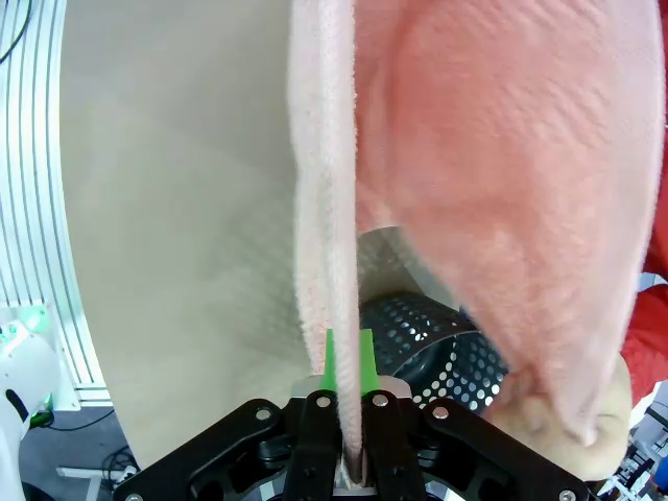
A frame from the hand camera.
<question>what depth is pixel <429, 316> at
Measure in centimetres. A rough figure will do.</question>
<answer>46</answer>
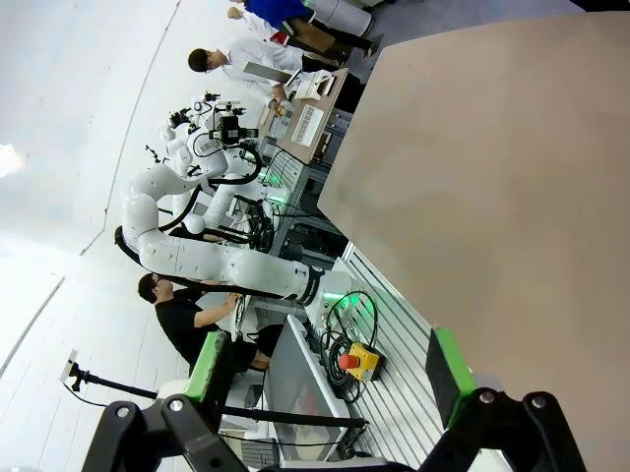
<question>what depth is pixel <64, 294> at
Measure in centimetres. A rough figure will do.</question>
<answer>268</answer>
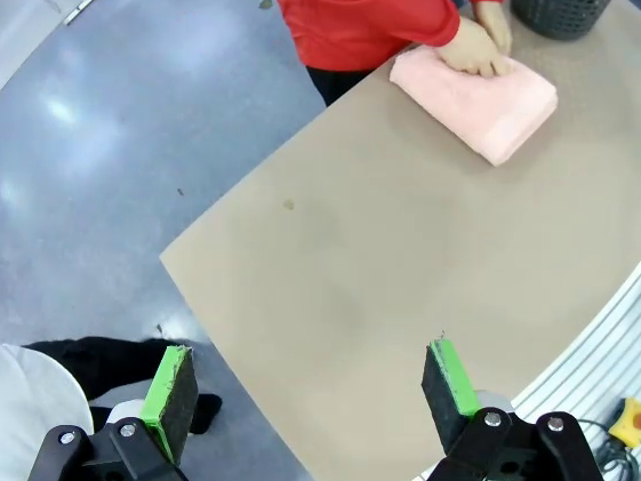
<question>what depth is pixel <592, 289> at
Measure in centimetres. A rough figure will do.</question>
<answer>59</answer>
